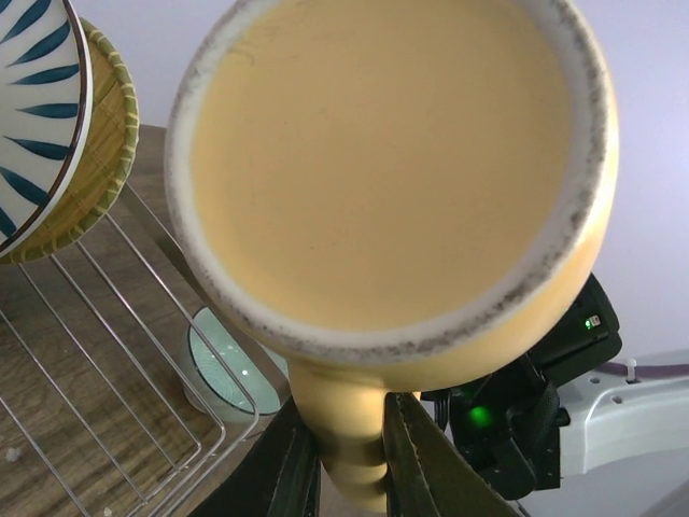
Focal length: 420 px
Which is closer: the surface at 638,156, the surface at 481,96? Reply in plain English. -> Should be the surface at 481,96.
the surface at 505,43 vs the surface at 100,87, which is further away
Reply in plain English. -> The surface at 100,87 is further.
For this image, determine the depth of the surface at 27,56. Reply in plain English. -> Its depth is about 22.6 cm.
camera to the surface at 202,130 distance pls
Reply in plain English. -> Estimated at 7.8 cm.
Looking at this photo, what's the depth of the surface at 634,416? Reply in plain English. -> 26.3 cm from the camera.
